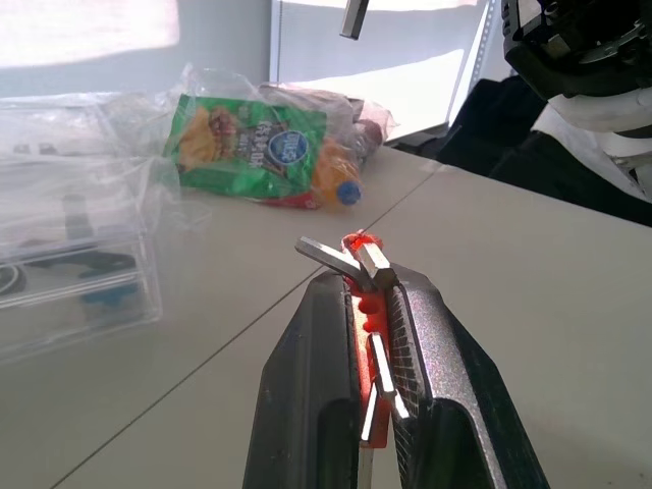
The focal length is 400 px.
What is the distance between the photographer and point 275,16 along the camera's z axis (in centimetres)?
105.8

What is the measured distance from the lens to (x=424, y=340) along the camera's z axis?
0.065 metres

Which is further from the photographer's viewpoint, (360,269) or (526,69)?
(526,69)

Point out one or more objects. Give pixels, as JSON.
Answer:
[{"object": "holder", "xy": [360, 305]}]

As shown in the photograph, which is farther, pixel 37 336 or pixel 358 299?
pixel 37 336

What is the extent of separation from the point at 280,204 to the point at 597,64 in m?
0.406

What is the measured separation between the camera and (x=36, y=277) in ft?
0.941

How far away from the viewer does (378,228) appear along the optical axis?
1.619ft

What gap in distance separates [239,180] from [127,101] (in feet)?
0.554

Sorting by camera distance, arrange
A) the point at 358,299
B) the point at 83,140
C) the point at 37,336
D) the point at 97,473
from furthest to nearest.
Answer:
1. the point at 83,140
2. the point at 37,336
3. the point at 97,473
4. the point at 358,299

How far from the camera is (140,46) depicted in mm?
801

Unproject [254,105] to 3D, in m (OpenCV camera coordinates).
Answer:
(-0.097, -0.198, 0.562)

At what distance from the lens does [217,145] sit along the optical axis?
21.19 inches

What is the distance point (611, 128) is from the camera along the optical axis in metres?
0.151

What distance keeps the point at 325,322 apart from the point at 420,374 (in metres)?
0.018

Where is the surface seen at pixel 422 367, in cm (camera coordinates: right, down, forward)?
(1.5, 1.8, 6.1)

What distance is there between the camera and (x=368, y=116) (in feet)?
2.393

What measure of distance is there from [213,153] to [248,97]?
0.107 m
